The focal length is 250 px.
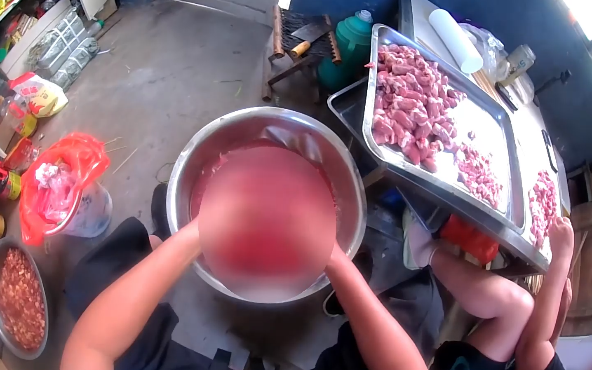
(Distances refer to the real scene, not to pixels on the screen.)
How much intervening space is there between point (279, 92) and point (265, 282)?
0.76 metres

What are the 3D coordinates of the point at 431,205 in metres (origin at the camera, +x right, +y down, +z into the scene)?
(0.404, 0.054, 0.672)

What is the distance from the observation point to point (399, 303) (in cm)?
33.0

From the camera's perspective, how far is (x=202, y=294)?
0.69 m

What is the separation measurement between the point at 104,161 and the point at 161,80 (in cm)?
48.6

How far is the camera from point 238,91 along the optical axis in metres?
0.91

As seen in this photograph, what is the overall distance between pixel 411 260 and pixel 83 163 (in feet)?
3.32

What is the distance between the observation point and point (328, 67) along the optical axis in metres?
0.97

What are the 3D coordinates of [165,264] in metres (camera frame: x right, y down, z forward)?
(-0.173, 0.105, 0.293)

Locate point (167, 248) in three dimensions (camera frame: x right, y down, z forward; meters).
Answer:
(-0.176, 0.087, 0.308)

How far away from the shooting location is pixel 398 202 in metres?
0.90

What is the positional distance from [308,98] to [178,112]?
1.652 ft

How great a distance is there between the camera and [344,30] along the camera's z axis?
2.534 feet

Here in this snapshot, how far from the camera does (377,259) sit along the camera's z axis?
2.745 feet

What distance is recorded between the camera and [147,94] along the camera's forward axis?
829 mm

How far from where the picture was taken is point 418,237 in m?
0.70
